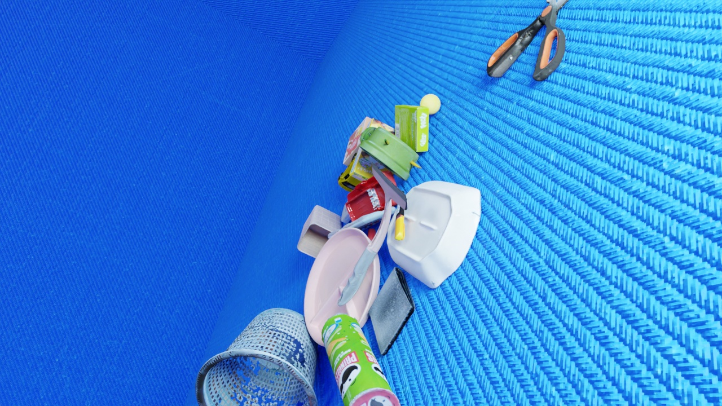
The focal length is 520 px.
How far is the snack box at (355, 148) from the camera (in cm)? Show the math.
Opposite edges: (378, 120), (351, 176)
True size: about 13.7 cm
Size in pixels = sqrt((378 - 351)^2 + (176 - 120)^2) = 62 px
Depth = focal length * true size / size in pixels = 520 * 13.7 / 62 = 114.9 cm
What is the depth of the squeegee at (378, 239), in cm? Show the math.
Opposite edges: (373, 164), (339, 306)
True size: about 25.2 cm
Size in pixels = sqrt((373 - 339)^2 + (306 - 164)^2) = 146 px
Depth = focal length * true size / size in pixels = 520 * 25.2 / 146 = 89.8 cm
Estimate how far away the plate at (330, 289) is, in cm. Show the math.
Opposite edges: (361, 230), (316, 343)
True size: about 23.2 cm
Size in pixels = sqrt((361 - 316)^2 + (343 - 230)^2) = 122 px
Depth = focal length * true size / size in pixels = 520 * 23.2 / 122 = 98.9 cm
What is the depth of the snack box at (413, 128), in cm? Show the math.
Opposite edges: (415, 105), (415, 151)
True size: about 9.4 cm
Size in pixels = 151 - 105 = 46 px
Depth = focal length * true size / size in pixels = 520 * 9.4 / 46 = 106.3 cm
